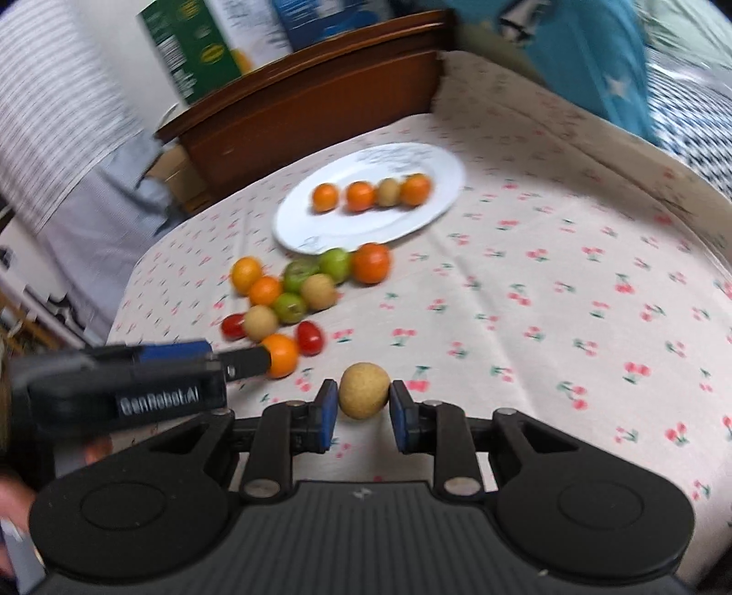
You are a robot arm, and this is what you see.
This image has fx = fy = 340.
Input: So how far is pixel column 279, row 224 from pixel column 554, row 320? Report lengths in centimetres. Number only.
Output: 28.0
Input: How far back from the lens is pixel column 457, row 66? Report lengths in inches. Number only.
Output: 14.4
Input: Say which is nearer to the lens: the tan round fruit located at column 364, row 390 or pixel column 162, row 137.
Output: tan round fruit located at column 364, row 390
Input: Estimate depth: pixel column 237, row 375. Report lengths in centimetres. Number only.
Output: 17.4
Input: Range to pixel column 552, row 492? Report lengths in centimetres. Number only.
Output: 5.0
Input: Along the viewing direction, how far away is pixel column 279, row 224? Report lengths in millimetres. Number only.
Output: 349
